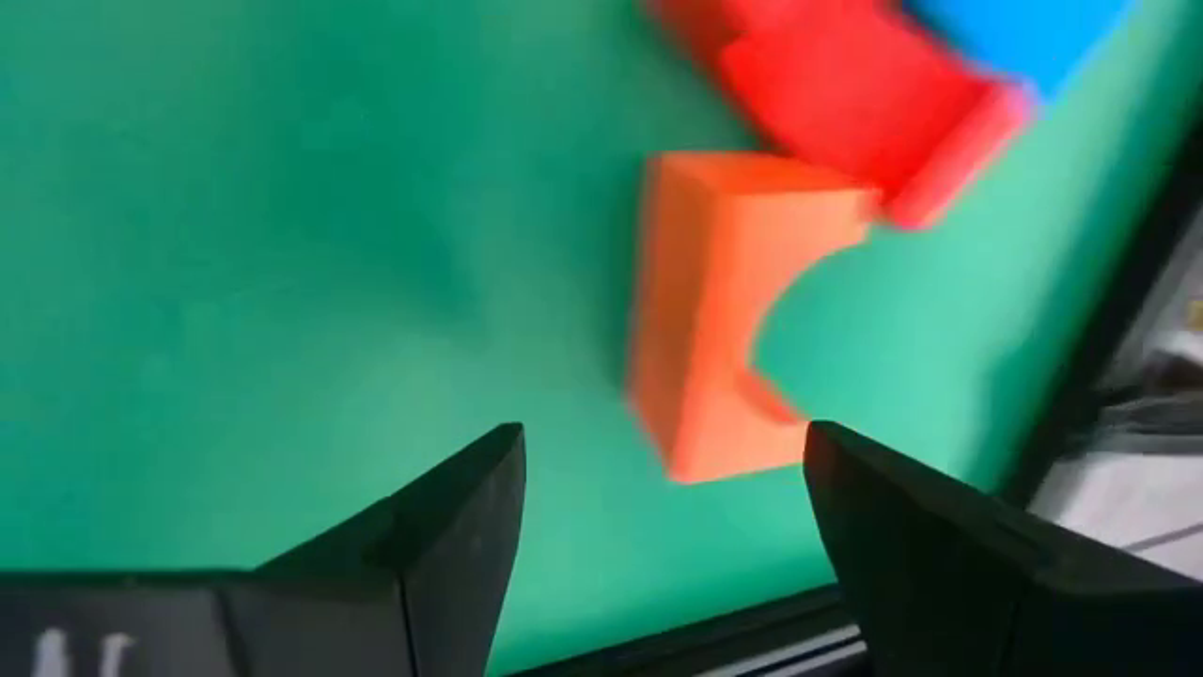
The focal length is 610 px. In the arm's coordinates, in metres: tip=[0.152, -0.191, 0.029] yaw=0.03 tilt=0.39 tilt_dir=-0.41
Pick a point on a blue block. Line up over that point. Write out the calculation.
Blue block: pixel (1029, 38)
Spot straight below the gripper: (596, 351)
Gap right in the picture ~ 0.078 m
Gap up in the picture ~ 0.064 m
Picture right, in the arm's axes = (cos(yaw), sin(yaw)) = (cos(0.03), sin(0.03)) = (1.000, 0.030)
Picture up, in the arm's axes = (-sin(yaw), cos(yaw)) = (-0.030, 1.000)
Move = gap right * picture right + gap up * picture up = 0.078 * (1.000, 0.030) + 0.064 * (-0.030, 1.000) = (0.076, 0.066) m
Target = tip + move = (0.152, -0.191) + (0.076, 0.066) = (0.228, -0.125) m
Distance to move = sqrt(0.076**2 + 0.066**2) = 0.101 m
Lined up already (within 0.02 m)? 0.101 >= 0.02, so no
